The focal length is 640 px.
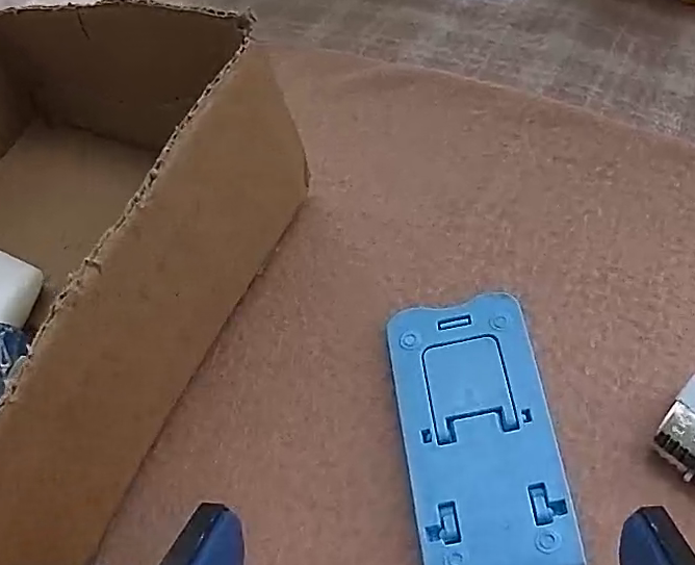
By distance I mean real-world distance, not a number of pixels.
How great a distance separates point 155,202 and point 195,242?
0.070 feet

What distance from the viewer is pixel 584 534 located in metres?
0.135

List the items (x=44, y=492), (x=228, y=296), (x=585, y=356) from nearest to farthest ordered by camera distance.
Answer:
(x=44, y=492)
(x=585, y=356)
(x=228, y=296)

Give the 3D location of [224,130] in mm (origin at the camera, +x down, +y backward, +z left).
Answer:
(-36, -150, 30)

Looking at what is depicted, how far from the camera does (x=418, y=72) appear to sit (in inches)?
8.97

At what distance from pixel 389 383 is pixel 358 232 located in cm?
5.1

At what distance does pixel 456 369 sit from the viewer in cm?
15.9

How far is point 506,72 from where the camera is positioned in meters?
0.222

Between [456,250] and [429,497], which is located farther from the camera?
[456,250]

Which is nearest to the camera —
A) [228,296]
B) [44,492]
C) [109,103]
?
[44,492]

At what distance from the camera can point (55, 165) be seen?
0.796ft

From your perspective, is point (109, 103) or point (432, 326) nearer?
point (432, 326)

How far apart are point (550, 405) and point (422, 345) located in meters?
0.036

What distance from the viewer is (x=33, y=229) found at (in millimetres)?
226

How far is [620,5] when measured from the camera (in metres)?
0.233

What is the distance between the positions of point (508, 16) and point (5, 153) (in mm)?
223

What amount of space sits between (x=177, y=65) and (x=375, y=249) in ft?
0.279

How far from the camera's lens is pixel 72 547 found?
0.477 ft

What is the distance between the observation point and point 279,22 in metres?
0.270

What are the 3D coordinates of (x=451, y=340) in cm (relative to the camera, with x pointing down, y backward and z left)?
(1.5, -16.4, -2.7)

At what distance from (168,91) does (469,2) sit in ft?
0.429

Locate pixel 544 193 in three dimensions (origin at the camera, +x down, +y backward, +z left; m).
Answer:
(-0.028, -0.188, -0.059)

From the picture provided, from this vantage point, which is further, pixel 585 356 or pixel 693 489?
pixel 585 356
